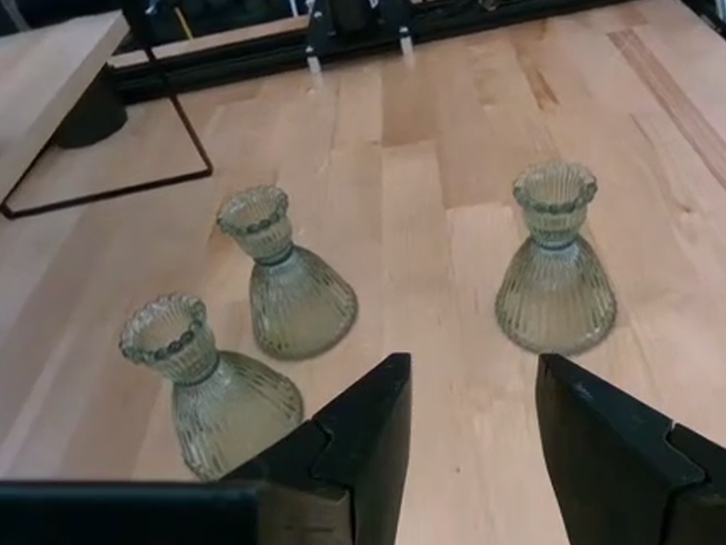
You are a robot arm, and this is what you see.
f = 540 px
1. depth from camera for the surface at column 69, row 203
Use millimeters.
547 mm
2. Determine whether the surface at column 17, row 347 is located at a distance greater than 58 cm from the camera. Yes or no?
no
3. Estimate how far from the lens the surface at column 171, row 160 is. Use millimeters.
562 mm
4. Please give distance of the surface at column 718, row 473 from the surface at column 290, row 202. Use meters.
0.422 m
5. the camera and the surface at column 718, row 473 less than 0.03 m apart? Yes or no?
no
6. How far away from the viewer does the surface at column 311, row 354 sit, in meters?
0.337 m
